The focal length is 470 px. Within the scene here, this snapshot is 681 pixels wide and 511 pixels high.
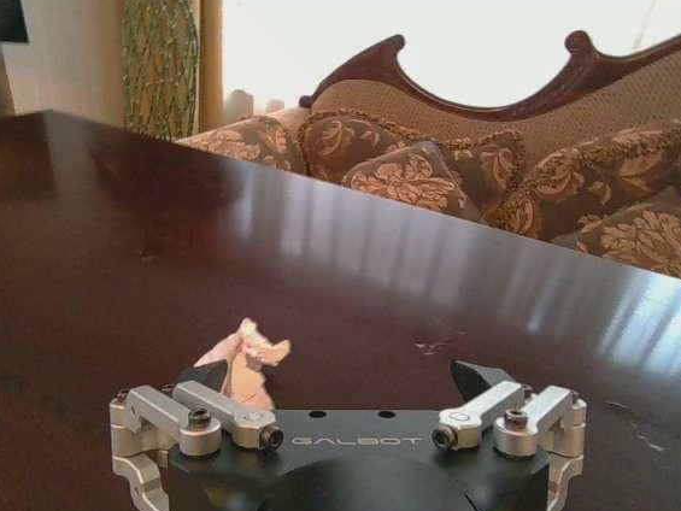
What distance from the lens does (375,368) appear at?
27.5 cm

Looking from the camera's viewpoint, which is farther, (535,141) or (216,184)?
(535,141)

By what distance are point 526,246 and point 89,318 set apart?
36.6cm

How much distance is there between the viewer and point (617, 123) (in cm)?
137.4

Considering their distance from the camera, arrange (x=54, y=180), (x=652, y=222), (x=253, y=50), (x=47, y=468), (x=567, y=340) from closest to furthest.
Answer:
1. (x=47, y=468)
2. (x=567, y=340)
3. (x=54, y=180)
4. (x=652, y=222)
5. (x=253, y=50)

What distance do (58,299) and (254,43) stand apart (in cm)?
245.8

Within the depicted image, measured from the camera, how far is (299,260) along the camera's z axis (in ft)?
1.213

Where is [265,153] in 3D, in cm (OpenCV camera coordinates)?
(-22.9, -31.3, 144.2)

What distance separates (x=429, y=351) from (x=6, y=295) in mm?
267

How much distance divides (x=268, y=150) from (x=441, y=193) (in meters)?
0.544

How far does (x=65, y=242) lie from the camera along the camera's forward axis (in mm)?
350

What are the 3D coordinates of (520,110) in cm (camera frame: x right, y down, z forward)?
(57.6, -46.7, 154.2)

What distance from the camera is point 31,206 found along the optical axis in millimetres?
394

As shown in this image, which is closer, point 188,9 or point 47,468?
point 47,468

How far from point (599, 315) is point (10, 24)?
229.9cm

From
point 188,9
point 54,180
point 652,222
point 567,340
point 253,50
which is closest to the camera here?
point 567,340

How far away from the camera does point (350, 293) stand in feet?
1.111

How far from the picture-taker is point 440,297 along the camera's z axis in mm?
348

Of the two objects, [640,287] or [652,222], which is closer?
[640,287]

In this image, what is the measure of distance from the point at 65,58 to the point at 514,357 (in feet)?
8.927

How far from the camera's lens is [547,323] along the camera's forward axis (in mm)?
333

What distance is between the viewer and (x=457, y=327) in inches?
12.45

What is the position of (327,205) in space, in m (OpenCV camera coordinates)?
(-0.013, -0.050, 0.474)
